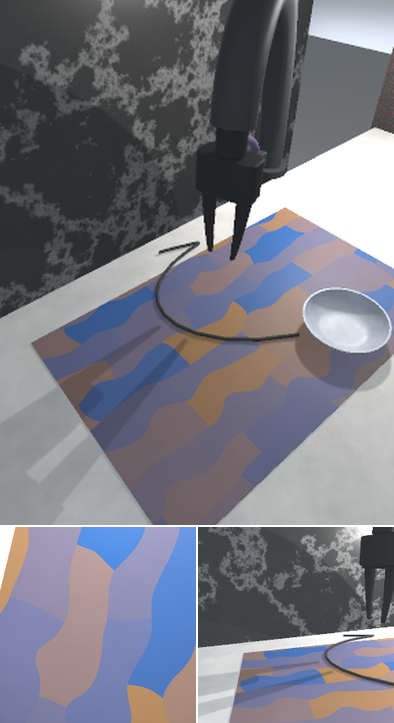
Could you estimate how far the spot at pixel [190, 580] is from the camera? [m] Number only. 0.203
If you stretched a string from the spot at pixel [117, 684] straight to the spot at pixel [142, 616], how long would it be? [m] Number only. 0.070
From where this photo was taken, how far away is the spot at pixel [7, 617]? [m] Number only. 0.207
